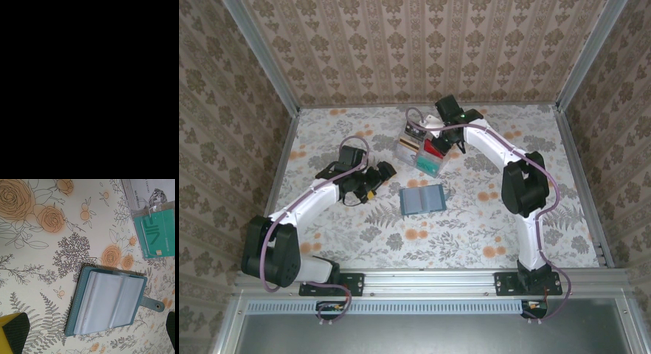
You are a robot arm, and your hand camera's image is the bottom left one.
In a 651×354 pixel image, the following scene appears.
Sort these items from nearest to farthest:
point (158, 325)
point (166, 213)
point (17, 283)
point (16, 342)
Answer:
point (16, 342), point (17, 283), point (166, 213), point (158, 325)

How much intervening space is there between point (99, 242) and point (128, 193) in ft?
0.270

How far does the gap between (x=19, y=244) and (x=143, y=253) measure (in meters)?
0.207

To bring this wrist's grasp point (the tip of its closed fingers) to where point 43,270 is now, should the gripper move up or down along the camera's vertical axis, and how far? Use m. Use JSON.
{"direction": "up", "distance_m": 0.030}

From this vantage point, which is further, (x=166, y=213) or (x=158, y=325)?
(x=158, y=325)

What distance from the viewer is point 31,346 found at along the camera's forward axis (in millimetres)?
180

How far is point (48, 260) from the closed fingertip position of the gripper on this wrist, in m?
0.096

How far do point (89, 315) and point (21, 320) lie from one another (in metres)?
0.131

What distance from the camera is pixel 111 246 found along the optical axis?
0.703 ft

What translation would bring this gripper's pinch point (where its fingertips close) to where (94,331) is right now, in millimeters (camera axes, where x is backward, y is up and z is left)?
(-126, -67, -4)

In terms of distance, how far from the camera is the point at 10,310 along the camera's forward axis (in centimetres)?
15.4

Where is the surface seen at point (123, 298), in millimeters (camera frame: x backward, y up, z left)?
(-243, -56, -62)

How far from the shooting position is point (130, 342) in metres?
0.321

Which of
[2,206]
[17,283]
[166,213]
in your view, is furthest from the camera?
[166,213]

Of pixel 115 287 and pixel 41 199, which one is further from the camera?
pixel 115 287

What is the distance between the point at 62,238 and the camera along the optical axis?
0.167 meters

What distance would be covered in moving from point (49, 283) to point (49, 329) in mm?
66

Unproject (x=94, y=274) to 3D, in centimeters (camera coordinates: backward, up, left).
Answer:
(-19.4, -1.1, -1.0)

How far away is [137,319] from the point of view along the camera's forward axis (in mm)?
314

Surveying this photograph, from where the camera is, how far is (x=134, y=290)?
0.258 metres

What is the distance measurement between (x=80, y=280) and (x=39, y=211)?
95 mm

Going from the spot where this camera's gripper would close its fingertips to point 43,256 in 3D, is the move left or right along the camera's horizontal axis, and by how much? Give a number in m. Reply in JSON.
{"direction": "left", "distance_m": 0.055}

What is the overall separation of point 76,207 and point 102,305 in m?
0.142

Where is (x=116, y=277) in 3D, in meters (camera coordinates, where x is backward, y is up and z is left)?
(-0.217, -0.017, -0.045)

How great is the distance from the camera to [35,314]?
6.76 inches

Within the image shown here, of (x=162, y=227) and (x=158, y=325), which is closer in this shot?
(x=162, y=227)

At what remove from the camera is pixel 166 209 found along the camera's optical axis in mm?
193
